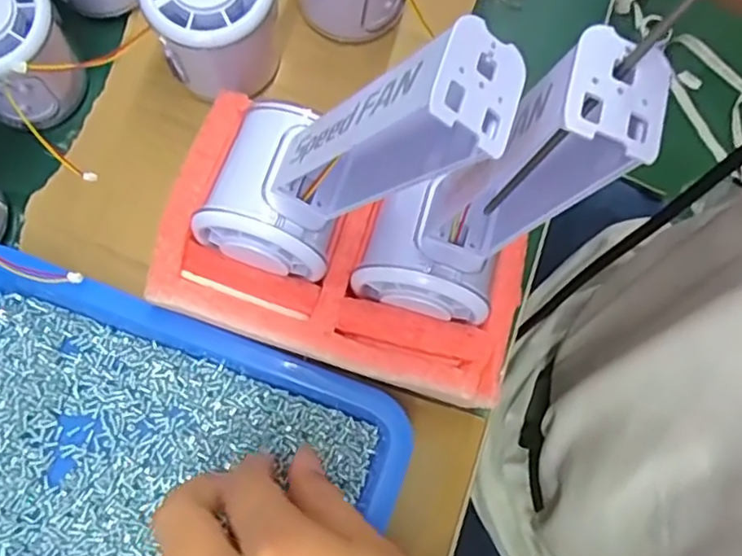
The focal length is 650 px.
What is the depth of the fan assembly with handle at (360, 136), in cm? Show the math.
Opposite edges: (210, 244), (506, 43)
Physical size ≈ 12.3 cm
Size in pixels = √((506 − 210)² + (244 − 43)²) = 358 px
Distance from the camera = focal length × physical size ÷ size in pixels = 650 × 12.3 ÷ 358 = 22.3 cm
